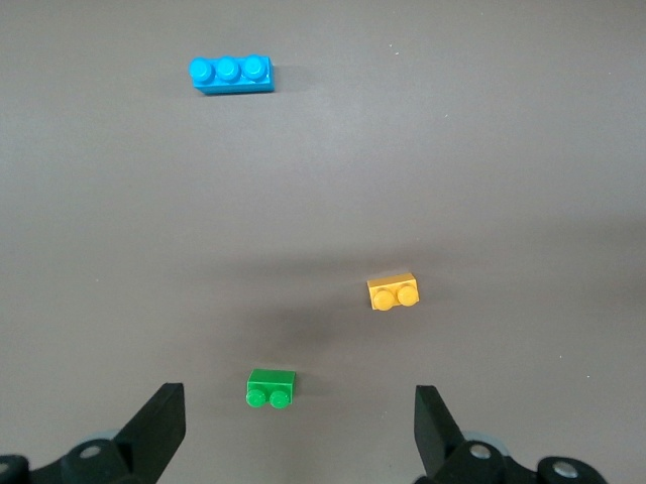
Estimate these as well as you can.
closer one? the blue three-stud brick at pixel (231, 74) / the green brick at pixel (270, 388)

blue three-stud brick

Give me the range from the camera to the yellow block at pixel (393, 293). Give it in meters. Digits only.

0.508

Please tell me the depth of the spot at (150, 145) as seen from the camera. Give it in meters. Digits only.

0.520

Distance between the spot at (61, 261) and the yellow block at pixel (393, 293) please
Give it in meters. Digits only.

0.466

Give the depth of the spot at (447, 220) relative to the camera. Give it in meters. Digits only.

0.533

What's the depth to the spot at (414, 213)? Give it in meters. Digits only.

0.532

